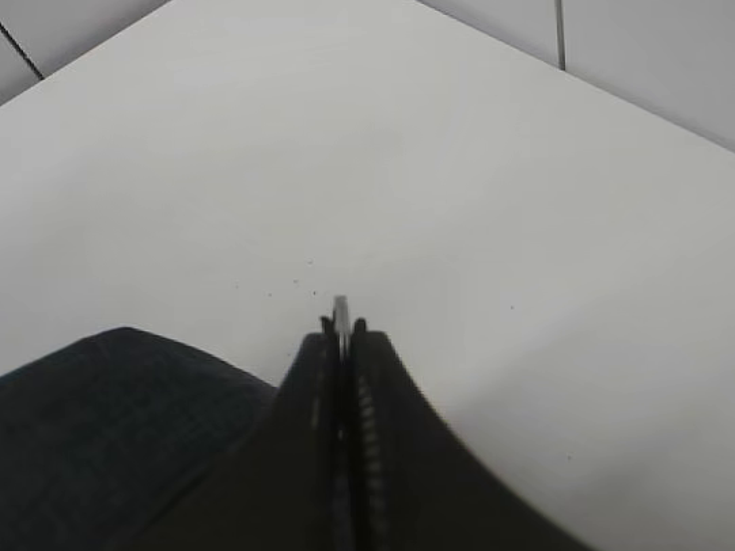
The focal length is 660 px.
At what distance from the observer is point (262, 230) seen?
17.01 inches

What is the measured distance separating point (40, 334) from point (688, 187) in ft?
1.309

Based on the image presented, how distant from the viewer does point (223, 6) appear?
2.085 ft

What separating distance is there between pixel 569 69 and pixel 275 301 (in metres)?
0.242

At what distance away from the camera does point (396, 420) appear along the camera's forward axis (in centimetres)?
8.8

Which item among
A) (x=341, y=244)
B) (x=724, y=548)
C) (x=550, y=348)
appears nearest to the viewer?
(x=724, y=548)

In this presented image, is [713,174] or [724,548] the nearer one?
[724,548]

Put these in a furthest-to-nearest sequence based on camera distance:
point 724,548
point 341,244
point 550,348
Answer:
point 341,244
point 550,348
point 724,548

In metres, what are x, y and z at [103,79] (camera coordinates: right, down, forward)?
(-0.249, -0.186, 0.617)

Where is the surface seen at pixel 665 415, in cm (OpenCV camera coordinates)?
(12.5, 5.9, 29.1)

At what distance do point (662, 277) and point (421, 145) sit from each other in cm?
17.3

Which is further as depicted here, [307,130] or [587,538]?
[307,130]

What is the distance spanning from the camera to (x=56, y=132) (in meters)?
0.585

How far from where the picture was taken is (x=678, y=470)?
27.8cm

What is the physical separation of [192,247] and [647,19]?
304 millimetres

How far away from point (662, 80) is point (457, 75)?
14.0 cm

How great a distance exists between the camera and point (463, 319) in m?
0.348

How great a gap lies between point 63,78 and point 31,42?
4.1cm

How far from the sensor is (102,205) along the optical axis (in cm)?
50.0

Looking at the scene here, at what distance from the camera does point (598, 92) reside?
1.357 feet

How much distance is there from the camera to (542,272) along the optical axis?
351 mm

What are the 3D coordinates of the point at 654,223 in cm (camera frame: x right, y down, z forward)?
(14.7, -2.7, 34.8)
